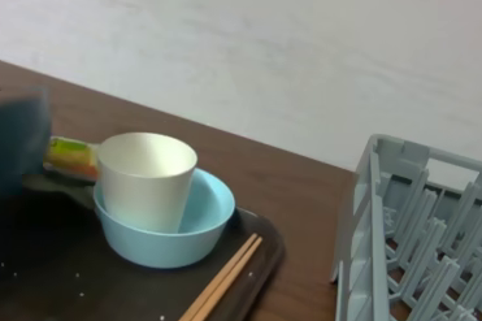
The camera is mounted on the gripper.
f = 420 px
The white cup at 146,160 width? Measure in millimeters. 68 mm.
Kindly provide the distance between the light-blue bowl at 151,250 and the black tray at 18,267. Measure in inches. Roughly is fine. 4 in.
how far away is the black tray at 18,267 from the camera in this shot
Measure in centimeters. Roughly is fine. 32 cm.
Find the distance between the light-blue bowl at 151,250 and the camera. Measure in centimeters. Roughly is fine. 33 cm.
